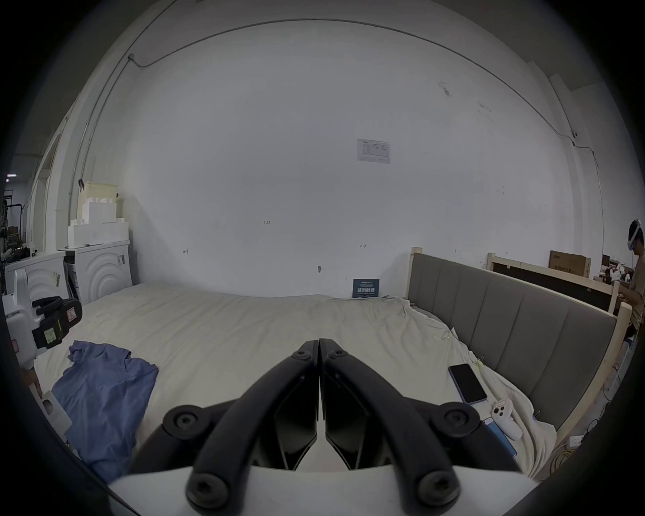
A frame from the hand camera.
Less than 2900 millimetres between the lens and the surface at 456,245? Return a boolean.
True

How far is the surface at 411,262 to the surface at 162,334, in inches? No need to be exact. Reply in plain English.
The direct distance between the surface at 411,262 and the surface at 162,334 works out to 54 inches.

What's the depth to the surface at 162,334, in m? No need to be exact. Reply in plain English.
Looking through the camera, the surface at 162,334 is about 0.55 metres away.

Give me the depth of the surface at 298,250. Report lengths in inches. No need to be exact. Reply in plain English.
In this image, the depth of the surface at 298,250 is roughly 47 inches.

